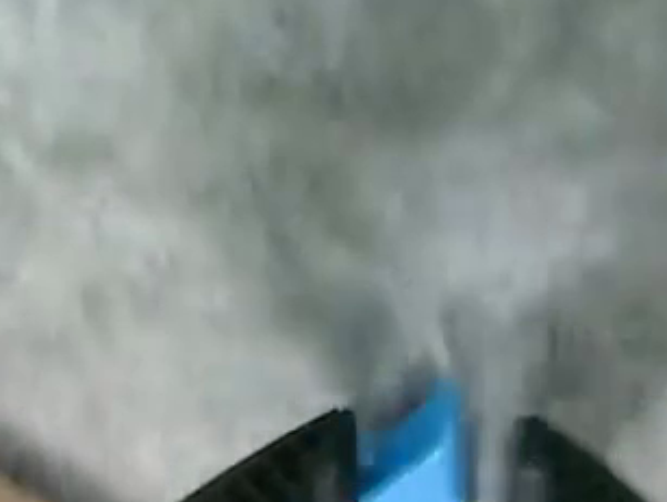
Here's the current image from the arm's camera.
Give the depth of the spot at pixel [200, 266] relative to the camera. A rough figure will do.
Roughly 12 cm

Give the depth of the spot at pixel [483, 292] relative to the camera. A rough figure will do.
Roughly 11 cm

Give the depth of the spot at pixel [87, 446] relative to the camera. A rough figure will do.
Roughly 13 cm

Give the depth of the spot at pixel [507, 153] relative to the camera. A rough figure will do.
Roughly 10 cm

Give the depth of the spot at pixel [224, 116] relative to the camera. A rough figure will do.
Roughly 11 cm

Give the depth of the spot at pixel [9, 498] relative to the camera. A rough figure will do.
Roughly 13 cm

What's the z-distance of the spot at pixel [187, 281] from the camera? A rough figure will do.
Roughly 12 cm

